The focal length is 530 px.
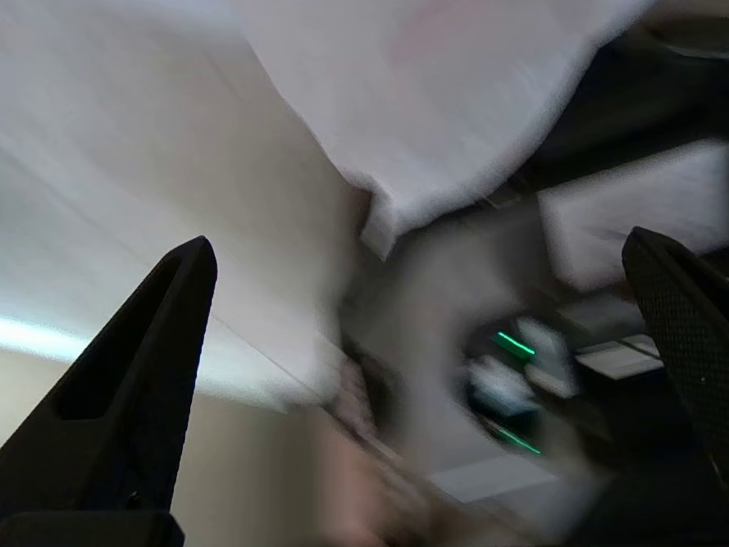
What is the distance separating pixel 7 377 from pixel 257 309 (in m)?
0.371

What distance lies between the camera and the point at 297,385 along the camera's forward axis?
979 millimetres

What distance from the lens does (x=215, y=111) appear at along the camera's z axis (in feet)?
1.732

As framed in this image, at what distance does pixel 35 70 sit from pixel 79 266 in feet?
0.868

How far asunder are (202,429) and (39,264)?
41.0 cm

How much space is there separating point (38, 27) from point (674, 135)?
18.99 inches

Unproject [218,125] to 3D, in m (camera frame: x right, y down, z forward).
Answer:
(-0.146, -0.148, 0.539)

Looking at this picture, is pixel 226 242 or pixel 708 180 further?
pixel 226 242

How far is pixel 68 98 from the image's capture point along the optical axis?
0.497 m

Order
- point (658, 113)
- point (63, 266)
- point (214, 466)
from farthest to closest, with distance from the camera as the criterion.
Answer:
point (214, 466) → point (63, 266) → point (658, 113)

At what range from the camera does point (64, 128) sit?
52.0 cm

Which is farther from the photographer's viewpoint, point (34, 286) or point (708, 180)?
point (34, 286)

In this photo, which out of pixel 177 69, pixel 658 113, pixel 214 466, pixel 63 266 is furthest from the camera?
pixel 214 466

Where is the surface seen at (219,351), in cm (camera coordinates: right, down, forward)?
(-23.2, 12.4, 86.2)

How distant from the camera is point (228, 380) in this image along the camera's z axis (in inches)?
36.87

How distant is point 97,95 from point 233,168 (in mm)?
143

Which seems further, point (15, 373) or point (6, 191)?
point (15, 373)

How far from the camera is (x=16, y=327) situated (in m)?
0.755

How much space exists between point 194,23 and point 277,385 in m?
0.657

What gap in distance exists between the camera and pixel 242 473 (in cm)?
94.7

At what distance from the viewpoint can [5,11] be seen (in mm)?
438

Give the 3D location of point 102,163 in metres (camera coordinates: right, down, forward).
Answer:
(-0.269, -0.113, 0.557)

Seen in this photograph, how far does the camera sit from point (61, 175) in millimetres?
561
